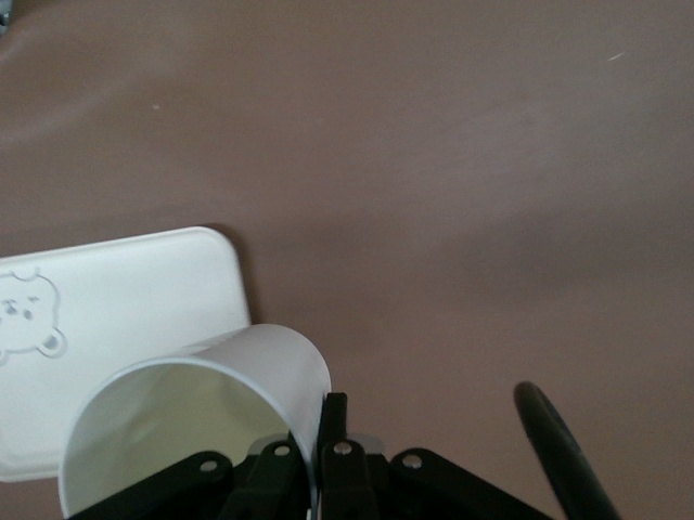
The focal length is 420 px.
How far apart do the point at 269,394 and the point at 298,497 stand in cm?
2.8

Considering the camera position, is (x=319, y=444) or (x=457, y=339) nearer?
(x=319, y=444)

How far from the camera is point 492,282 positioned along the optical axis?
1.195 feet

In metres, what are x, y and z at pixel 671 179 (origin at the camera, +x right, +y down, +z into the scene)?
(0.264, -0.068, 0.340)

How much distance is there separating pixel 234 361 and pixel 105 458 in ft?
0.21

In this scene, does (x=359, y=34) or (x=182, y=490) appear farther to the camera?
(x=359, y=34)

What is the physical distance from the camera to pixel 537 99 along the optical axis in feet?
1.11

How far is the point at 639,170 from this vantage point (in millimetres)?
341

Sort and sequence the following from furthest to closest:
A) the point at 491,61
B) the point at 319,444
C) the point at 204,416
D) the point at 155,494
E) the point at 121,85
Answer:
the point at 121,85 → the point at 491,61 → the point at 204,416 → the point at 319,444 → the point at 155,494

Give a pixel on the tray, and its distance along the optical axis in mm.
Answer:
[120,326], 397 mm

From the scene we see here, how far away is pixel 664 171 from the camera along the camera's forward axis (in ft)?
1.11

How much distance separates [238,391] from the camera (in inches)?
8.18

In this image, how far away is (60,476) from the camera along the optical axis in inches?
4.94

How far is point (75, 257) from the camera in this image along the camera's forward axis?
0.39 metres

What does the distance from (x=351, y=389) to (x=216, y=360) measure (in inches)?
11.12

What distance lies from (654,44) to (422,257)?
0.25 meters

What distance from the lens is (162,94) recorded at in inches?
14.27

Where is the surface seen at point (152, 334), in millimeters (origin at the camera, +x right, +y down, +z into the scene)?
(-186, 69, 394)
